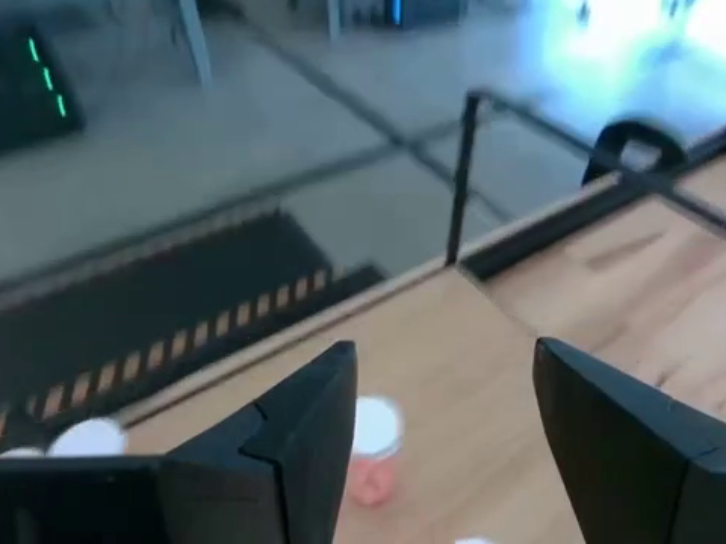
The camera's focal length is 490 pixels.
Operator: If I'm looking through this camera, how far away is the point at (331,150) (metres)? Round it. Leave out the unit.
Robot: 2.2
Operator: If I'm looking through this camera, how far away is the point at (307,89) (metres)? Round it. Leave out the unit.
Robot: 2.6
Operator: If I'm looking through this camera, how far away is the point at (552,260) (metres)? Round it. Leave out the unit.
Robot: 0.4
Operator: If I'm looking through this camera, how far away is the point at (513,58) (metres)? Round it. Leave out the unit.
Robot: 2.8
